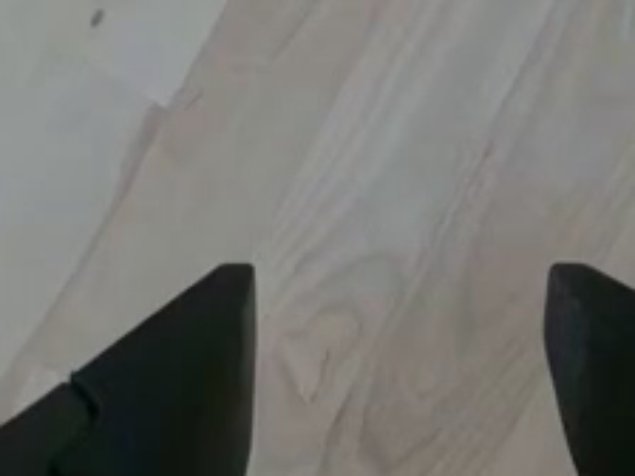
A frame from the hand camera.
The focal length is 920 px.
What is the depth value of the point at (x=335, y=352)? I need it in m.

The depth is 0.284 m.

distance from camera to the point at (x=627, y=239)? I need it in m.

About 0.269 m from the camera.

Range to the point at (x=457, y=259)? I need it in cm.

Roughly 27.8 cm.

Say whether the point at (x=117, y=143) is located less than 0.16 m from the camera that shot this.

No

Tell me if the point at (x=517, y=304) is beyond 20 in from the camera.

No

